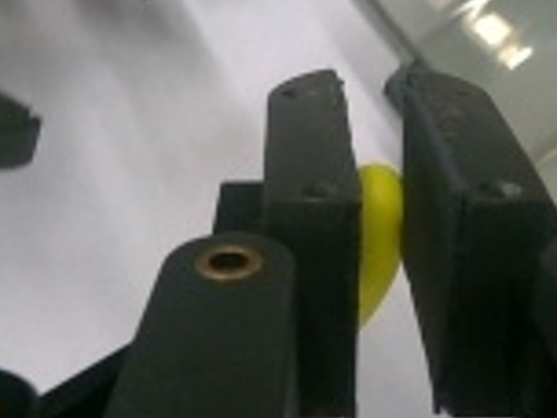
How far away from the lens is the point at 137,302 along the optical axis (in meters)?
0.217

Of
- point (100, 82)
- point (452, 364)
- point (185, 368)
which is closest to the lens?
point (185, 368)

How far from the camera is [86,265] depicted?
228mm

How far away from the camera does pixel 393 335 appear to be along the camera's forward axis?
0.610ft

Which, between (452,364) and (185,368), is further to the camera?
(452,364)

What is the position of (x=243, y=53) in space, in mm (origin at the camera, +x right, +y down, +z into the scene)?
(-10, -46, 233)

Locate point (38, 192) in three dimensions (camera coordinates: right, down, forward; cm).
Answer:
(-7.2, -0.5, 24.5)

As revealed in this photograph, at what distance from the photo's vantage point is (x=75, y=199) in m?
0.238

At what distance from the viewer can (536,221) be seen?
0.077m

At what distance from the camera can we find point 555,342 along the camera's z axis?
0.226ft

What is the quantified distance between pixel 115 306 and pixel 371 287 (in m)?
0.131

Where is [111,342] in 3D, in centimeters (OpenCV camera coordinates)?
(-4.4, 3.5, 21.6)

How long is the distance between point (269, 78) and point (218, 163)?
2.8 centimetres

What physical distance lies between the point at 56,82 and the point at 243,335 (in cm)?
21.3

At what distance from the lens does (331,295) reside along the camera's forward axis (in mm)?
81

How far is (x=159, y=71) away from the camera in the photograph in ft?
0.797

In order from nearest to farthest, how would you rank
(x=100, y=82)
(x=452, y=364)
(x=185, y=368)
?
(x=185, y=368)
(x=452, y=364)
(x=100, y=82)

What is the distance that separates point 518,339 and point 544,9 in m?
0.141

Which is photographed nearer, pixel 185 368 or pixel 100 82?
pixel 185 368

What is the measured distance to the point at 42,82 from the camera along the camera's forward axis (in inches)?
10.27

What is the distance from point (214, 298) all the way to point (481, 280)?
2.8 centimetres

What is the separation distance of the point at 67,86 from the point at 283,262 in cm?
20.0
